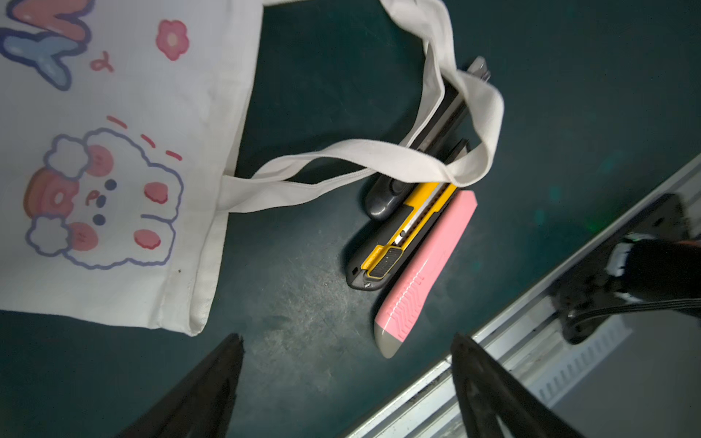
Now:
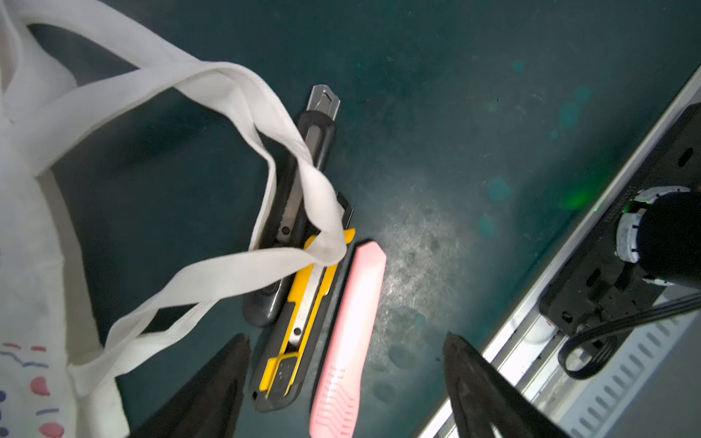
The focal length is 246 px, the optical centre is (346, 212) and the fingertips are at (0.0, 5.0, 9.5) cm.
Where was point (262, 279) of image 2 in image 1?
[408, 174]
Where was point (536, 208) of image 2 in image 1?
[569, 218]
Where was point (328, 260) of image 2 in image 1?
[461, 180]
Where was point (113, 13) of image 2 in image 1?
out of view
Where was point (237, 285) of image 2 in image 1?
[393, 168]
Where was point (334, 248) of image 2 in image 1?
[473, 172]
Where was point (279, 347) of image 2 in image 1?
[389, 238]
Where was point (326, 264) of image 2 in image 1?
[455, 184]
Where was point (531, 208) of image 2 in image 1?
[567, 216]
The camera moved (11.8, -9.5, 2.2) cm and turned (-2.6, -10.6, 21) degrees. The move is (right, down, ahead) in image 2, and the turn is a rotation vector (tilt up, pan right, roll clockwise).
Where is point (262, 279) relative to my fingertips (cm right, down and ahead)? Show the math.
In image 1: (408, 174)
Lens distortion: small
Without the rotation = (408, 174) rotated by (2.6, 10.6, -21) degrees = (437, 130)
Disparity in x = 437 - 262 = 175 px
Pixels from centre = 437 - 346 = 91 px
Depth = (focal length * move right - pixels from centre * move ahead) / disparity = (246 * 11.8 - 91 * 2.2) / 175 = (2902.8 - 200.2) / 175 = 2702.6 / 175 = 15.4 cm
Right of the camera: about -5.3 cm
Down from the camera: about 4.0 cm
Offset = (right, down, depth) - fingertips = (-5.3, 4.0, 15.4) - (0.0, 5.0, 9.5) = (-5.3, -1.0, 5.9) cm
Would the fingertips close on that exact spot? no
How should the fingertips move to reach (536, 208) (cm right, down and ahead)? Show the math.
In image 1: (569, 218)
Lens distortion: small
Without the rotation = (569, 218) rotated by (2.6, 10.6, -21) degrees = (652, 99)
Disparity in x = 652 - 536 = 116 px
Pixels from centre = 652 - 346 = 306 px
Depth = (focal length * move right - pixels from centre * move ahead) / disparity = (246 * 11.8 - 306 * 2.2) / 116 = (2902.8 - 673.2) / 116 = 2229.6 / 116 = 19.2 cm
Right of the camera = (x - centre x) * depth / focal length = (536 - 346) * 19.2 / 246 = 14.8 cm
Down from the camera = (y - centre y) * depth / focal length = (208 - 212) * 19.2 / 246 = -0.3 cm
Offset = (right, down, depth) - fingertips = (14.8, -0.3, 19.2) - (0.0, 5.0, 9.5) = (14.8, -5.3, 9.7) cm
Would the fingertips close on that exact spot? no
